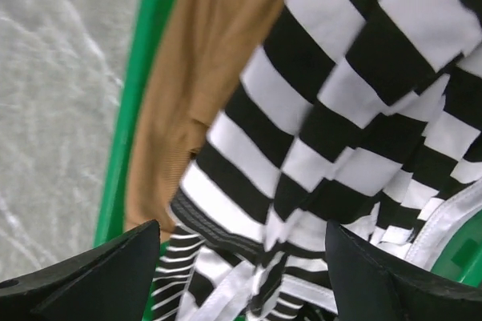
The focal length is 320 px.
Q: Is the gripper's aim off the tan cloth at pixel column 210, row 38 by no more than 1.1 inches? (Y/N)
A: N
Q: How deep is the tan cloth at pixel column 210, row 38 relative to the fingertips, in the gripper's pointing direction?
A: 4.8 inches
